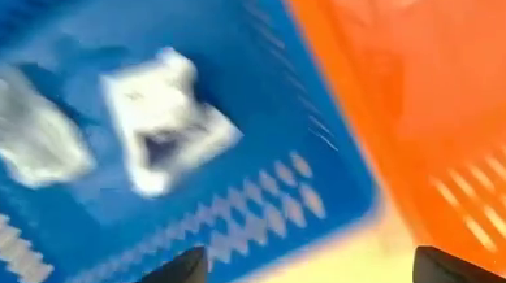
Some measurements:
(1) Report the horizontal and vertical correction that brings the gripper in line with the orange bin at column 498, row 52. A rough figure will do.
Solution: Right 0.07 m, up 0.05 m.
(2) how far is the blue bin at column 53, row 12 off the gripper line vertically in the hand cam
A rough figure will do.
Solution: Up 0.06 m.
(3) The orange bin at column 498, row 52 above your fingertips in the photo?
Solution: Yes.
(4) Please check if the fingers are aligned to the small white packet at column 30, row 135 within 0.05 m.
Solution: No.
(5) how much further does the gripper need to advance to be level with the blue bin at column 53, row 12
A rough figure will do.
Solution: 0.06 m.
